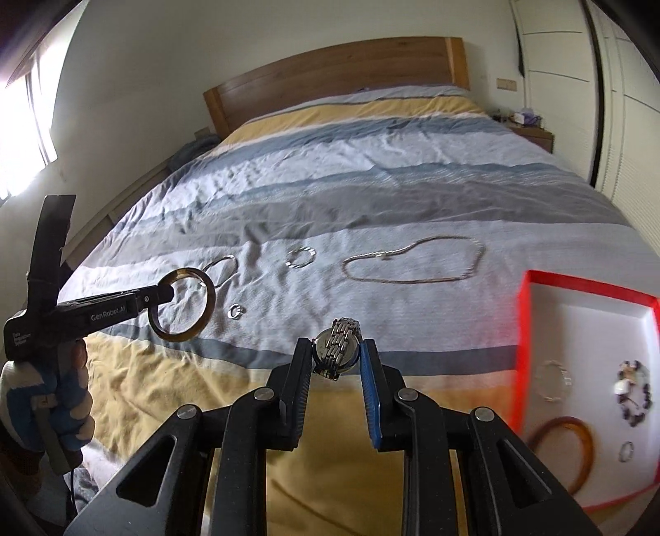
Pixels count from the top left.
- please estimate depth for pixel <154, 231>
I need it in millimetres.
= 594
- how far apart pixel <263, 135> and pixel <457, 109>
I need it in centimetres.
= 102
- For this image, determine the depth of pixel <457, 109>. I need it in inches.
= 37
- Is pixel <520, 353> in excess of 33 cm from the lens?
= no
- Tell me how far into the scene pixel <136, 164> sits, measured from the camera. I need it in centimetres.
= 132
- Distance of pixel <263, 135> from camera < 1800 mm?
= yes
